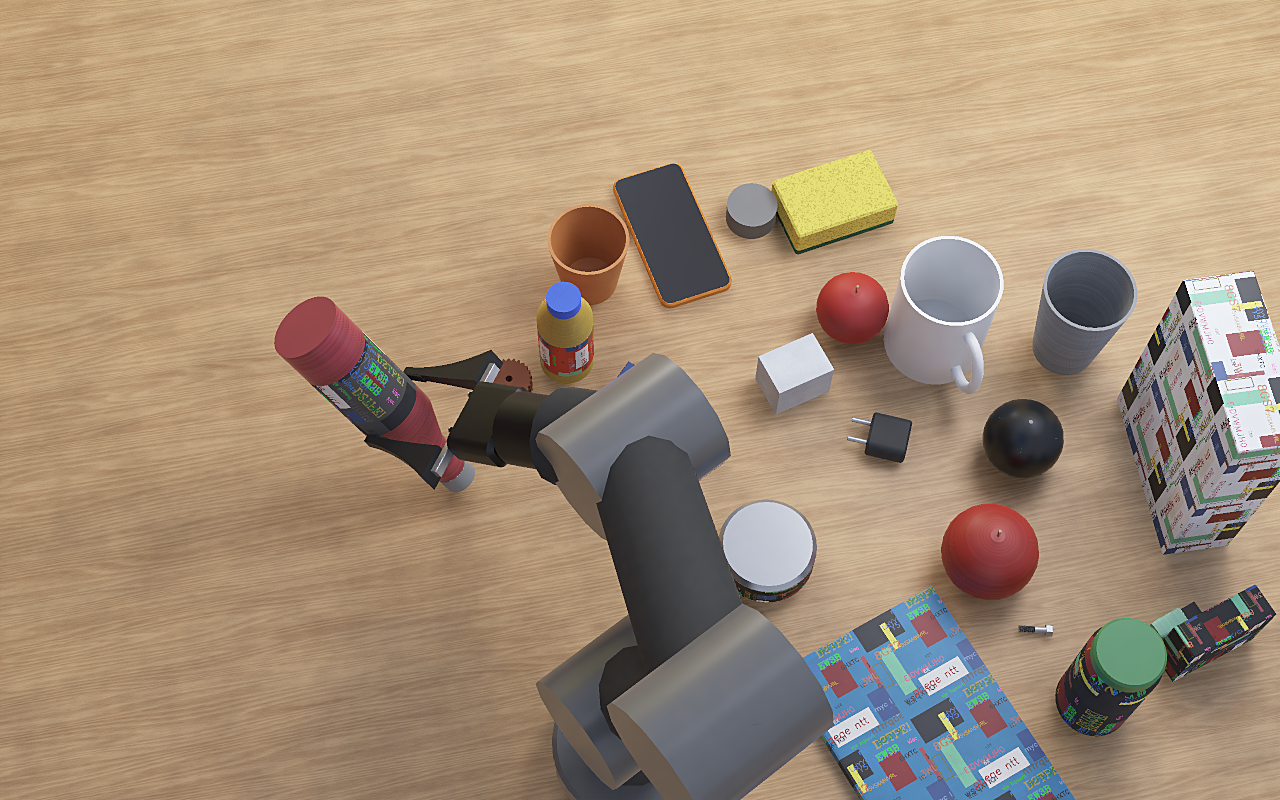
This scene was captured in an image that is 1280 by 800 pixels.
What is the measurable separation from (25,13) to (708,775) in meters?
1.160

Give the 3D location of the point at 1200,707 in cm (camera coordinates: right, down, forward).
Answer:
(47.4, 26.0, 156.7)

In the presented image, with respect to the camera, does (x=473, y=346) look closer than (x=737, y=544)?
No

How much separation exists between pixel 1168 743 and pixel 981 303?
41.8 centimetres

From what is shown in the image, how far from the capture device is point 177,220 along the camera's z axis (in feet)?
5.784

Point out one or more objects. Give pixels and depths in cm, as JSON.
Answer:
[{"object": "ball", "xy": [1023, 438], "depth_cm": 160.0}, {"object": "bottle", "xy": [565, 334], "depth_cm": 161.3}]

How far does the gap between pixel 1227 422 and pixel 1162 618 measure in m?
0.224

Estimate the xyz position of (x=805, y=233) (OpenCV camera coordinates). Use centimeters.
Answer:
(15.4, -15.5, 172.4)

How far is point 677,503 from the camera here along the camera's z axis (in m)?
1.293

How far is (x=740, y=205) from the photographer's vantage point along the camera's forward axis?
1749mm

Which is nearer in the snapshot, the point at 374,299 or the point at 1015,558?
the point at 1015,558

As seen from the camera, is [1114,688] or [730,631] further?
[1114,688]

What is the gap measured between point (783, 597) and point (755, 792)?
169 mm

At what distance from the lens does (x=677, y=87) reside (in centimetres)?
183.5

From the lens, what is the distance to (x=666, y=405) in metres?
1.352

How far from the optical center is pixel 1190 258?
1756 mm

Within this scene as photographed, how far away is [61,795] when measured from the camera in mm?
1525

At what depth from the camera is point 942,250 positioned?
1.647m
